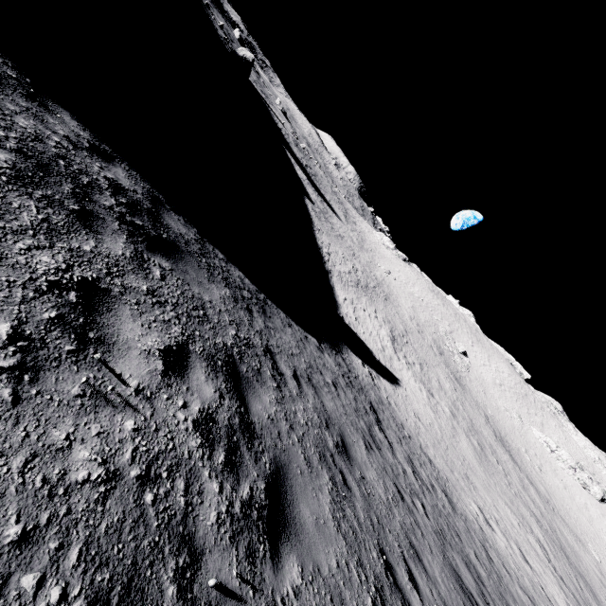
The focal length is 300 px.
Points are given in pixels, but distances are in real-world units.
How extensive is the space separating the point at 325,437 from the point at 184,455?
4157 mm

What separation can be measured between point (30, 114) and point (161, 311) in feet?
10.3

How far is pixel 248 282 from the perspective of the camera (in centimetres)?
934

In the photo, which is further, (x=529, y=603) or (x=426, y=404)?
(x=426, y=404)

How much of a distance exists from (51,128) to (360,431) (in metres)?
9.96

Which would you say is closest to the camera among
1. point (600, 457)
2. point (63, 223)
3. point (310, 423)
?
point (63, 223)

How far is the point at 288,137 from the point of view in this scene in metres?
69.1

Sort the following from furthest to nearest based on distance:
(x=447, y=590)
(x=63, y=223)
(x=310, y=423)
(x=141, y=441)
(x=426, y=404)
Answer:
(x=426, y=404) → (x=447, y=590) → (x=310, y=423) → (x=63, y=223) → (x=141, y=441)

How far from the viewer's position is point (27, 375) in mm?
1944

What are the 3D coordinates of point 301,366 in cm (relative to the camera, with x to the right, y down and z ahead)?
(-4, 178, 845)

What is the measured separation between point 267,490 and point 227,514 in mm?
738

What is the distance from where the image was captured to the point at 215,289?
6.09 metres

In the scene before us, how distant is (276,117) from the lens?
70.9 m

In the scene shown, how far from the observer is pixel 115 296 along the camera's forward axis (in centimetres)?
317

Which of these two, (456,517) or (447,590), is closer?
(447,590)

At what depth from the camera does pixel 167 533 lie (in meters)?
2.08

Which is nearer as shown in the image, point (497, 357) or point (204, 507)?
point (204, 507)

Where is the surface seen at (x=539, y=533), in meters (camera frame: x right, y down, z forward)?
(19.42, 18.95, 24.91)

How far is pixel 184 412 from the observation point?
2963mm

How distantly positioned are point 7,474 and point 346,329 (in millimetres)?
25458

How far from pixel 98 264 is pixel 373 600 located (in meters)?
5.20

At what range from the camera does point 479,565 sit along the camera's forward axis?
10578 millimetres

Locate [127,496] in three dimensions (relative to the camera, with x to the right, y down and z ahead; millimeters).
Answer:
(-1162, 1281, 2004)
